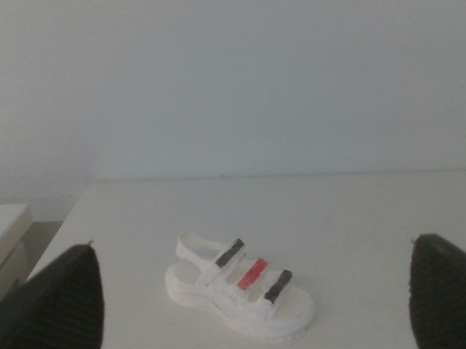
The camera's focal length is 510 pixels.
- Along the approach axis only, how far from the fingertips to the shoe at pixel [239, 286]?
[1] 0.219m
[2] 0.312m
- 1
